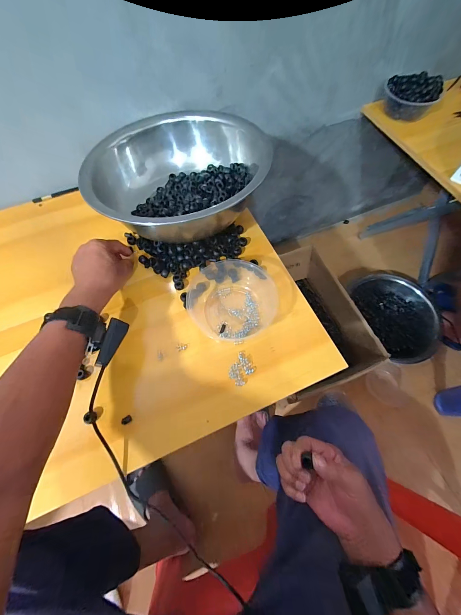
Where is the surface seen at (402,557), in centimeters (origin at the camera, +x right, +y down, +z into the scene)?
(19.8, 28.7, 29.9)

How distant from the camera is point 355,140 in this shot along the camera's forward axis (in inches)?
28.98

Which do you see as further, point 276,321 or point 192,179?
point 192,179

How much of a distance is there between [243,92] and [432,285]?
0.885 meters

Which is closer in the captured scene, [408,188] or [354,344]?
[354,344]

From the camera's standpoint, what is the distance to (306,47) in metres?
0.514

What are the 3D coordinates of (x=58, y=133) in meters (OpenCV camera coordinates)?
(-0.438, -0.443, 0.661)

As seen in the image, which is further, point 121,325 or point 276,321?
point 276,321

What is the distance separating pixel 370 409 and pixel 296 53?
0.927 meters

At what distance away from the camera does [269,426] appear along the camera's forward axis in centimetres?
58.9

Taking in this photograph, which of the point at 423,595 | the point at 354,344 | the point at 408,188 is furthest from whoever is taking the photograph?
the point at 408,188

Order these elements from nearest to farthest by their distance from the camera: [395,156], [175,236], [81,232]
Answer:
[175,236]
[81,232]
[395,156]

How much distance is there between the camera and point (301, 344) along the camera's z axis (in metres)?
0.427

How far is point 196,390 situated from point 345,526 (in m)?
0.248

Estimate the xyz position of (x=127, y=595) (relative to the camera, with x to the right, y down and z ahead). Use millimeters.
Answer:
(-251, 698, 629)

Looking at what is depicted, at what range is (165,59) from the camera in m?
0.471

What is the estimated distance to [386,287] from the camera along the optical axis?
91.2 centimetres

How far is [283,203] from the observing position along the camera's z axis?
81.9cm

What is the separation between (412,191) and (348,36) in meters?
0.739

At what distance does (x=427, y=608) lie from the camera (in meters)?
0.276

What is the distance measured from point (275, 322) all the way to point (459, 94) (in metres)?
0.808

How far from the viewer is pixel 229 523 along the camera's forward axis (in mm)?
705

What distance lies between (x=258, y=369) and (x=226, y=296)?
140 mm
